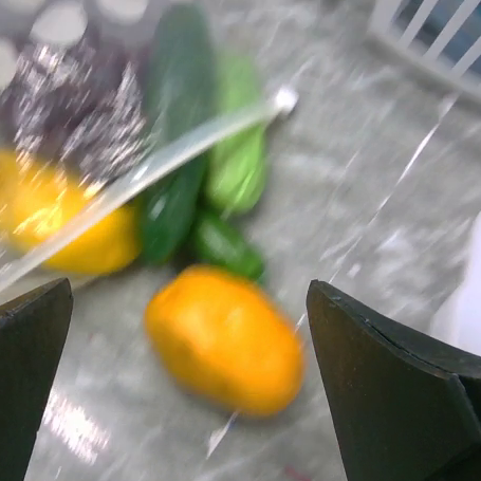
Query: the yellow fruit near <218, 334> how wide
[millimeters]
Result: 86 mm
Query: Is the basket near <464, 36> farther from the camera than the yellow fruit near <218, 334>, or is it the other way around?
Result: the basket
